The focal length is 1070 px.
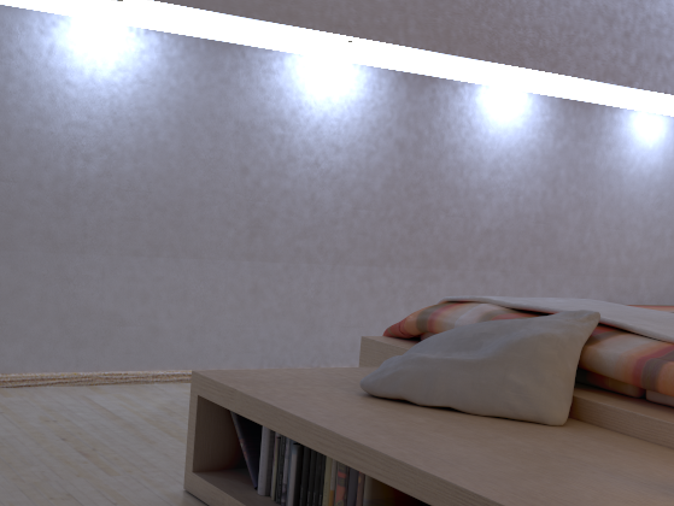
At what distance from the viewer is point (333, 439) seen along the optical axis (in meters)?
2.09

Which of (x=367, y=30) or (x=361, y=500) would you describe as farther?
(x=367, y=30)

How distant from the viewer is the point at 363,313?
14.9ft

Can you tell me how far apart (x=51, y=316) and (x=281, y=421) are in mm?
1810

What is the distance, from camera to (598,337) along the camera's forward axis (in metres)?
2.58

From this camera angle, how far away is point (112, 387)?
3.91m

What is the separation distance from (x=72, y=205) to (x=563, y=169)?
2.38 m

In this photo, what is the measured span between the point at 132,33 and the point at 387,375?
1984 millimetres

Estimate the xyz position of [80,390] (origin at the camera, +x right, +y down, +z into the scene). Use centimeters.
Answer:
(-91, 49, 379)

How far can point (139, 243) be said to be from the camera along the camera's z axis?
398 cm

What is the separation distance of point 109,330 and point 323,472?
1878 millimetres

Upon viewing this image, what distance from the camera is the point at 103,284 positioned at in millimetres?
3922

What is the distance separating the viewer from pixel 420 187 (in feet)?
15.2

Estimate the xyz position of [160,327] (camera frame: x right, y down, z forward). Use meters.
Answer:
(-0.67, 0.28, 4.06)

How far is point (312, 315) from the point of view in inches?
174

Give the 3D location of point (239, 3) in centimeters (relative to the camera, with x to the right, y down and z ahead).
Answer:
(-35, -89, 387)

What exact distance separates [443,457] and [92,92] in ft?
7.76

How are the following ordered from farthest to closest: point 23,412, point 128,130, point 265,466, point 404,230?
1. point 404,230
2. point 128,130
3. point 23,412
4. point 265,466

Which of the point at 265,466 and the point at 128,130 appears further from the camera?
the point at 128,130

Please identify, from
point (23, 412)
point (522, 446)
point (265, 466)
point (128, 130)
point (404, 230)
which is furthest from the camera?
point (404, 230)

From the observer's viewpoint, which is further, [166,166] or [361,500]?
[166,166]

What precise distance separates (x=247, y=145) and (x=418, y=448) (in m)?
2.37

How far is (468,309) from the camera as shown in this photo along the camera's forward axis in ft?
9.77
